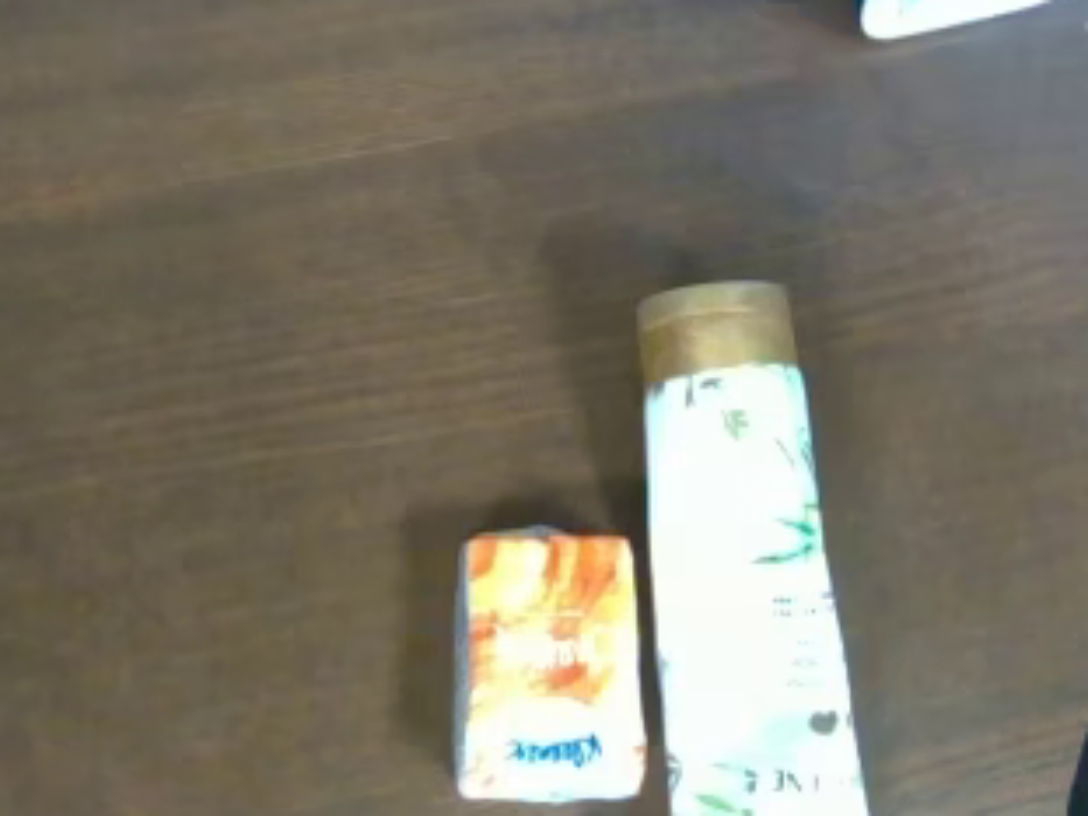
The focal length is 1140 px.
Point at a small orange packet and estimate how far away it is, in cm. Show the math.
Location: (554, 740)
Edge pixels: (550, 534), (550, 800)
Apparent span = 800 − 534 = 266 px
Real span ≈ 7.7 cm
Depth = focal length × real span / apparent span = 1140 × 7.7 / 266 = 33.0 cm
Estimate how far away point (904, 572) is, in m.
0.371
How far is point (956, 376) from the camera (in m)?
0.388
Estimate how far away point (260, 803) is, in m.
0.350
